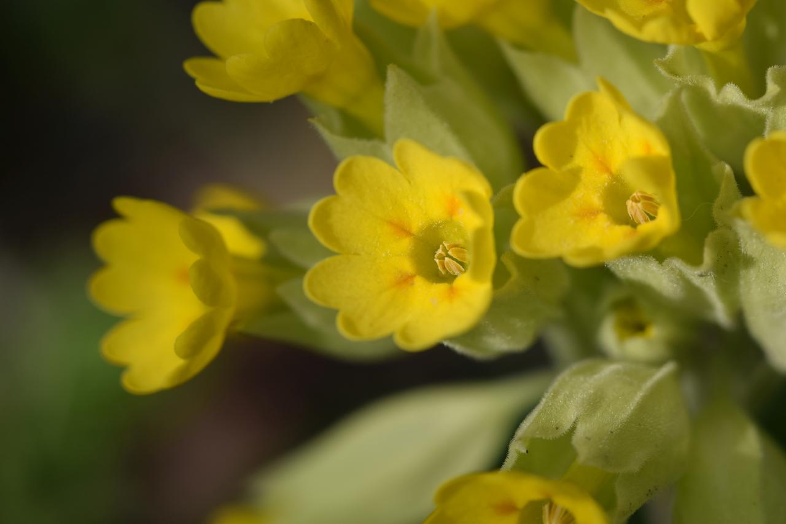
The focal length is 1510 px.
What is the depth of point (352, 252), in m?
0.089
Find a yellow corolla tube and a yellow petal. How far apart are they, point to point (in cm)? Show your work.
Yellow corolla tube: at (404, 247), depth ≈ 8.8 cm
Yellow petal: at (365, 293), depth ≈ 8.7 cm
Gap across the image ≈ 0.4 cm
Depth gap = 8.8 − 8.7 = 0.1 cm
Distance = √(gap across the image² + depth gap²) = √(0.4² + 0.1²) = 0.4 cm
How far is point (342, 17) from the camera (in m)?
0.093
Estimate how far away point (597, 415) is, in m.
0.091
